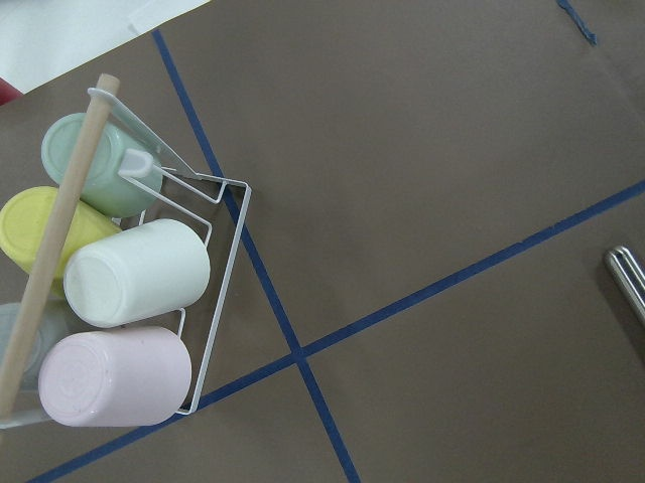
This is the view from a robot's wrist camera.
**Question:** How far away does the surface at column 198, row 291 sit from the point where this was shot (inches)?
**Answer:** 14.6

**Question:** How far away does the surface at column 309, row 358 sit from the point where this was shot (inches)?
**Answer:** 17.3

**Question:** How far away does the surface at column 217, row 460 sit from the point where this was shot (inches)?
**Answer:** 16.9

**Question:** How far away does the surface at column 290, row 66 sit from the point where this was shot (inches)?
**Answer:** 19.8

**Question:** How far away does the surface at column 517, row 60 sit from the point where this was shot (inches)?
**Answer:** 18.8

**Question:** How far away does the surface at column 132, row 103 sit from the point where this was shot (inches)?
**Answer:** 20.3

